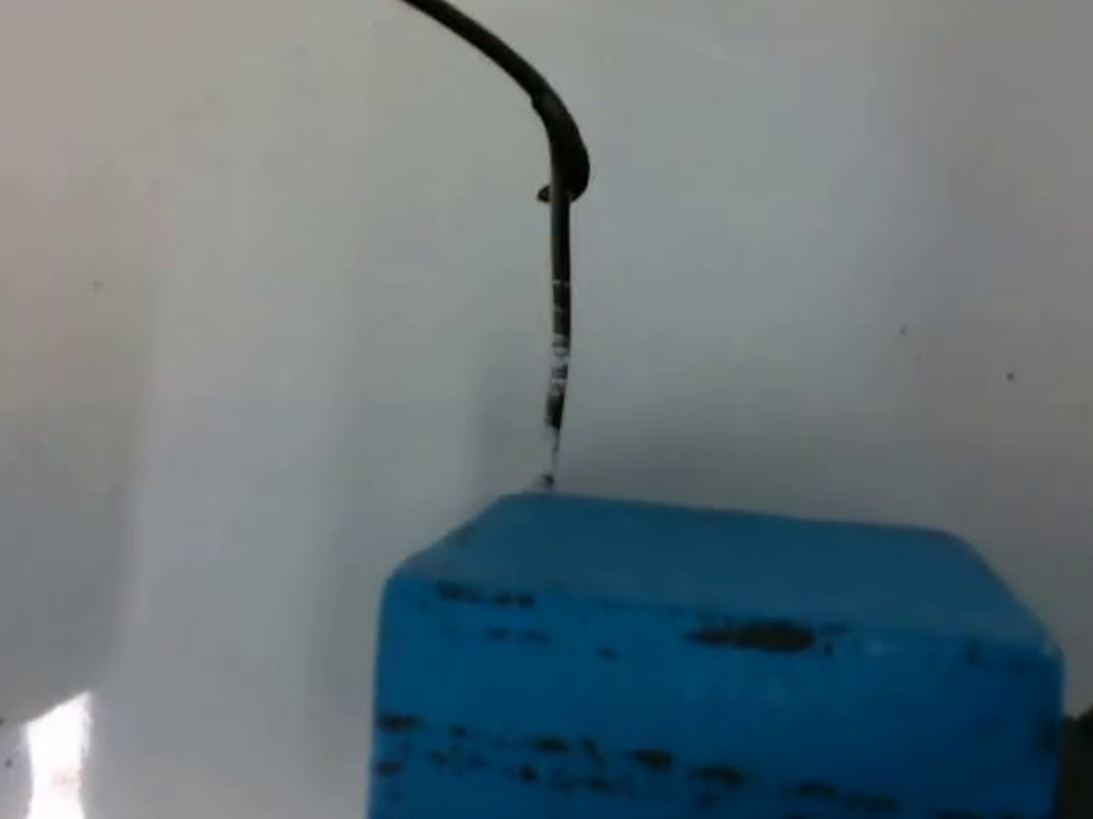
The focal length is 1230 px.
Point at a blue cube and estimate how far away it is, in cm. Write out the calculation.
Pixel: (651, 708)
Edges: (378, 704), (1059, 704)
Size in pixels = 1059 - 378 = 681 px
Physical size ~ 5.1 cm
Distance from the camera = focal length * physical size / size in pixels = 1230 * 5.1 / 681 = 9.2 cm
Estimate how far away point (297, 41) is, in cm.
14.5
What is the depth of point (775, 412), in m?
0.140
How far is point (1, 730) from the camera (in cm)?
15.7
